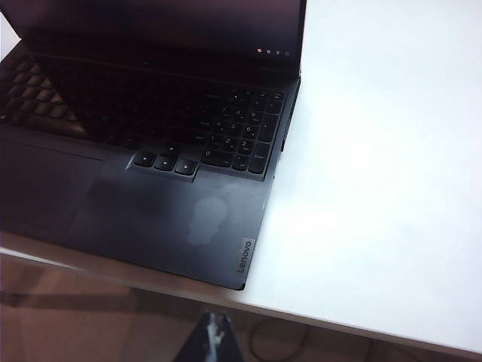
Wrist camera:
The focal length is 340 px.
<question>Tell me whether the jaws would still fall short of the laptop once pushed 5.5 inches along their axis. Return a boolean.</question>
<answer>true</answer>
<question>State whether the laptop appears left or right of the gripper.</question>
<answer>left</answer>
